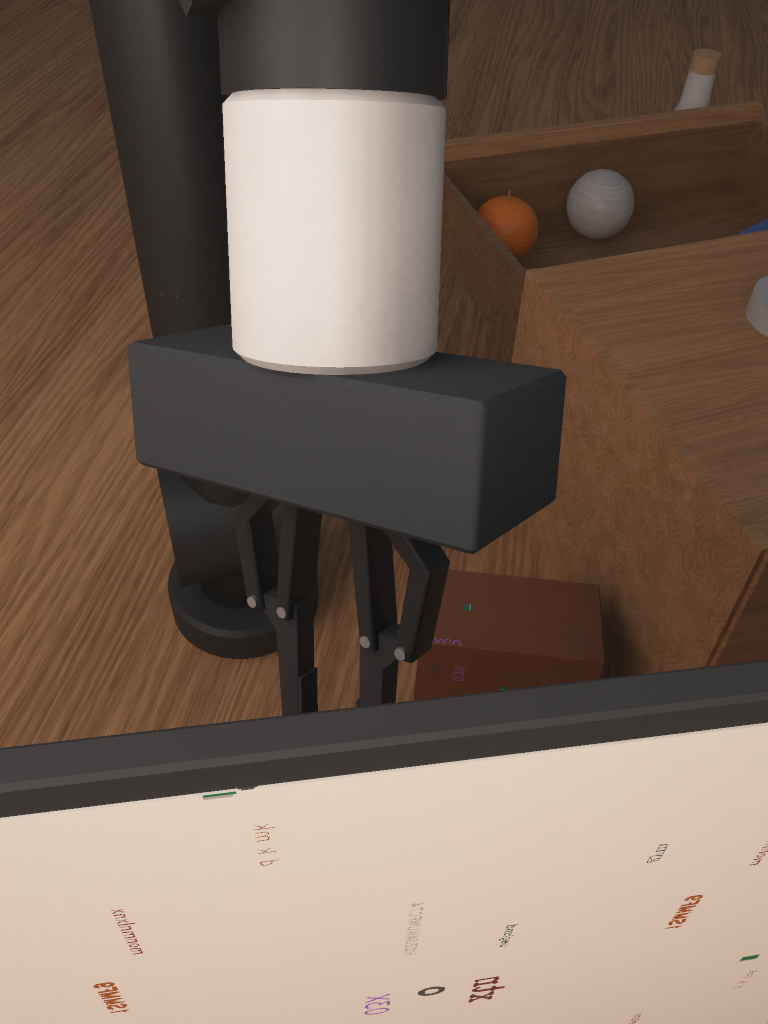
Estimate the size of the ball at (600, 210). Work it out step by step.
Actual span ≈ 6.5 cm
Endpoints: (600, 169), (600, 238)
Span in the image = 238 − 169 = 69 px
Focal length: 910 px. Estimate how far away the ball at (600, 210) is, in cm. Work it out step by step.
Distance = focal length × actual span / span in the image = 910 × 6.5 / 69 = 85.7 cm
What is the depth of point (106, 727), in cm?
66.2
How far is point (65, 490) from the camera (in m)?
0.827
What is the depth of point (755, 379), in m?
0.619
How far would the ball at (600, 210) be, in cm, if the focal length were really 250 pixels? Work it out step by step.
Distance = focal length × actual span / span in the image = 250 × 6.5 / 69 = 23.6 cm
